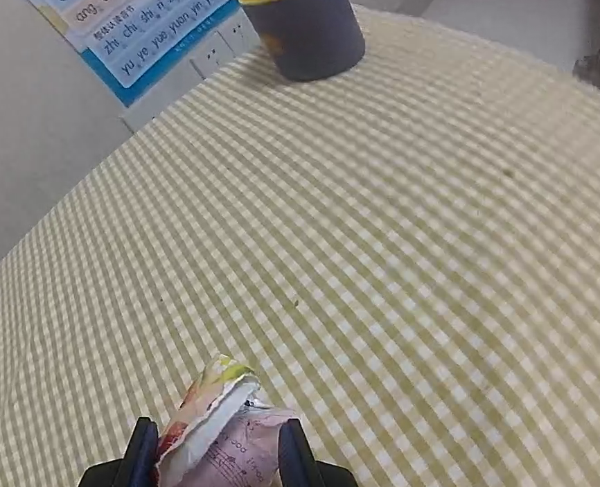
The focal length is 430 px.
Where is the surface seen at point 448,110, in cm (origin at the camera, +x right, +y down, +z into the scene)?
(10.3, -9.3, 27.1)

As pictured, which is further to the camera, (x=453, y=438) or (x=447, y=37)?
(x=447, y=37)

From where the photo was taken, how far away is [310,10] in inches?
11.69

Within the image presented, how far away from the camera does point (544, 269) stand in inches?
7.19

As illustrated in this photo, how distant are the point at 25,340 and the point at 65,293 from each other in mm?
53

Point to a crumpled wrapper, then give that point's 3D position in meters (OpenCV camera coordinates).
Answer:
(216,463), at (-0.021, 0.059, 0.103)

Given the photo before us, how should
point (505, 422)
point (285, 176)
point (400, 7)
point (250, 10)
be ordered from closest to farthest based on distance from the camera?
point (505, 422), point (285, 176), point (250, 10), point (400, 7)

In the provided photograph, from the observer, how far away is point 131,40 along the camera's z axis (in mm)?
612

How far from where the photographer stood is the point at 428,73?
303 millimetres

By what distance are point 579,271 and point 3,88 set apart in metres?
0.662

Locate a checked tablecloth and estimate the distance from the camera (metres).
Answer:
(459,249), 0.206 metres

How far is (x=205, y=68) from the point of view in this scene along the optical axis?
741mm

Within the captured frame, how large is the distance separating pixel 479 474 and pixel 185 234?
231mm

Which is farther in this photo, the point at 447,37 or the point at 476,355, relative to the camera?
the point at 447,37

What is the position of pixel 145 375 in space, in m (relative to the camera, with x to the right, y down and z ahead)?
(-0.088, 0.075, 0.224)

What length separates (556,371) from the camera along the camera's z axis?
0.153 m

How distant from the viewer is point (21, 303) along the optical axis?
0.321 meters

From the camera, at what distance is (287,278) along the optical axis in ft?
0.758

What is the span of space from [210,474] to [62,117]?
0.622 m
